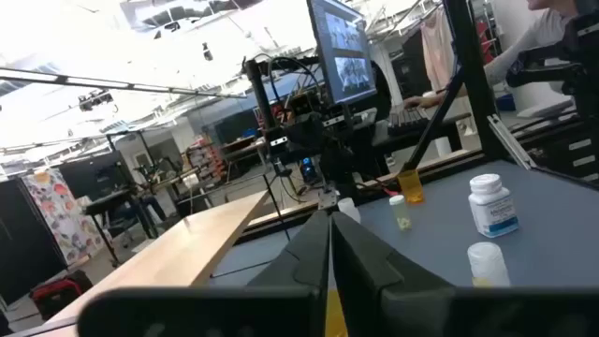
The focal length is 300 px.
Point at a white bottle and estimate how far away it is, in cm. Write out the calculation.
Pixel: (491, 204)
Opposite edges: (483, 174), (500, 235)
Apparent size = √((500 - 483)² + (235 - 174)²) = 63 px
Physical size ≈ 9.1 cm
Depth = focal length × physical size / apparent size = 300 × 9.1 / 63 = 43.3 cm
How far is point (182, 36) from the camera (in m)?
3.891
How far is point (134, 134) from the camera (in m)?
3.827
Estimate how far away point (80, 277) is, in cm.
298.3
